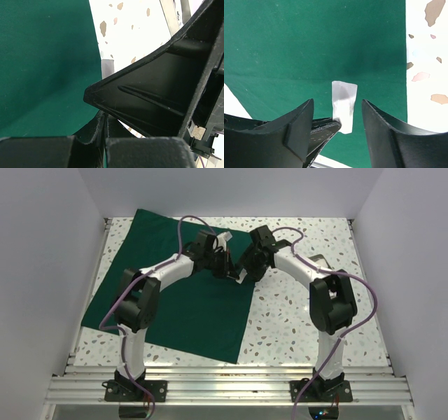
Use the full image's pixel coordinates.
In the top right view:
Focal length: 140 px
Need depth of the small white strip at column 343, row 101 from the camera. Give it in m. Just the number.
0.135
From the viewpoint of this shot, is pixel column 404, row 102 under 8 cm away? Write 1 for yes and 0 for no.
0
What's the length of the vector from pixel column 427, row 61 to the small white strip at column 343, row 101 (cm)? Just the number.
10.4
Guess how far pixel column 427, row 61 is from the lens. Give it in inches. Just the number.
5.9
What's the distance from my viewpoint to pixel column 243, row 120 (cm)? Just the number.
13.5
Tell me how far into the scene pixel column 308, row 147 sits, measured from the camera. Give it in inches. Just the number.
5.8
